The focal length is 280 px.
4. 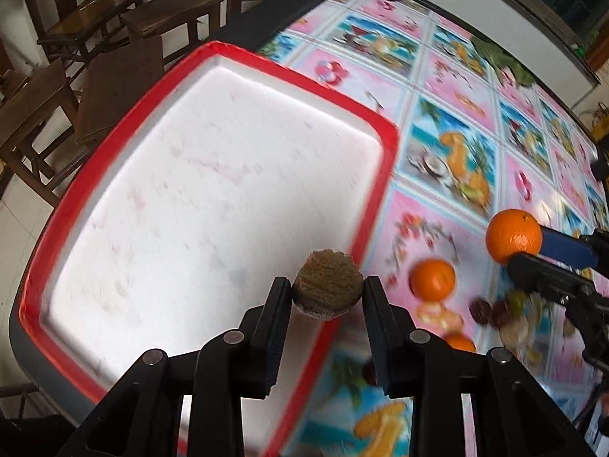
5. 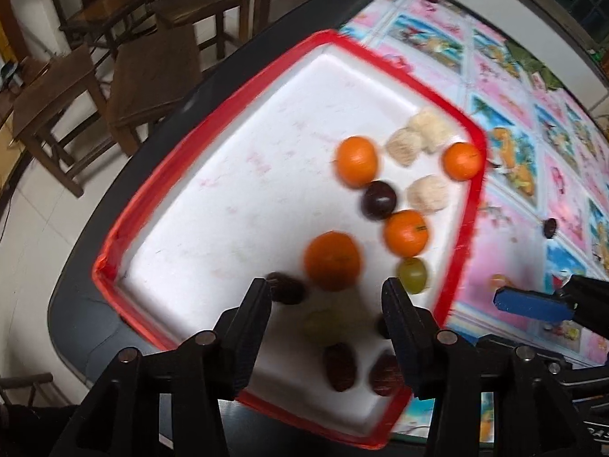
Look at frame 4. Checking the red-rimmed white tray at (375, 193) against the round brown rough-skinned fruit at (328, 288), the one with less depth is the round brown rough-skinned fruit.
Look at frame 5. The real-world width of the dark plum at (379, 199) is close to 2.5 cm.
